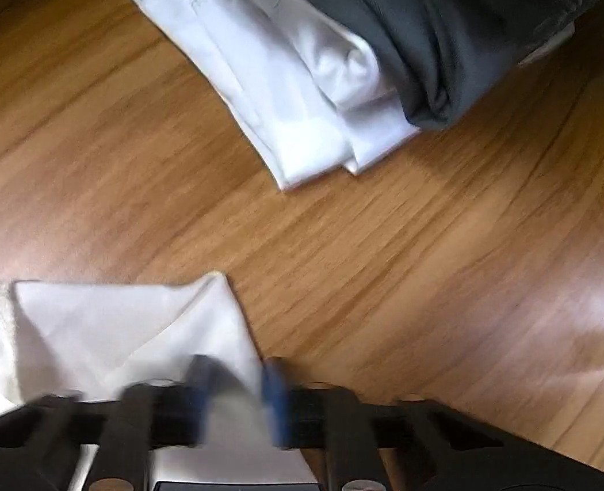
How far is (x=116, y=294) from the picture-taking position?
0.602 feet

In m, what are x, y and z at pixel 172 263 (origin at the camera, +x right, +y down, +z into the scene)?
(-0.062, 0.009, 0.202)

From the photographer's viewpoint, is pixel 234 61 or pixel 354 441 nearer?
pixel 354 441

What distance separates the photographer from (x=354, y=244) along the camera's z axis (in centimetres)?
22.9

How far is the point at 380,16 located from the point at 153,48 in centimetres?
14.4

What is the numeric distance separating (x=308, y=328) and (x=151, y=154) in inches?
4.74

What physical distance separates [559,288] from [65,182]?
1.011 feet

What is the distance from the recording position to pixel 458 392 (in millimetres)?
218

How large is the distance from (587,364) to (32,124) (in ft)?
1.259

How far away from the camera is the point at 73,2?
222 mm

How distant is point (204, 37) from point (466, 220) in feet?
0.616

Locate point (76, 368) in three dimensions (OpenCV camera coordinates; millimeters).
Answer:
(-97, 54, 165)

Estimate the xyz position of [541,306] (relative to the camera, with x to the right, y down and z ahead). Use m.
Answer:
(0.156, 0.037, 0.248)

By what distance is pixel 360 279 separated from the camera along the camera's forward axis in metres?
0.225

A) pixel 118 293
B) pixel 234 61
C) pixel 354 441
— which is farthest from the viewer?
pixel 234 61

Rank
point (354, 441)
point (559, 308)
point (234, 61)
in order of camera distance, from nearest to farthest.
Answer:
point (354, 441)
point (234, 61)
point (559, 308)

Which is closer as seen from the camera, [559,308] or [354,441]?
[354,441]

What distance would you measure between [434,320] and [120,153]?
19.0 centimetres

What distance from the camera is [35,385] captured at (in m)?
0.155

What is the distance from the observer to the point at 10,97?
201mm

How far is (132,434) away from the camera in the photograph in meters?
0.073

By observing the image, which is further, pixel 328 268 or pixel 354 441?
pixel 328 268

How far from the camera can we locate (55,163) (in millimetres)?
199
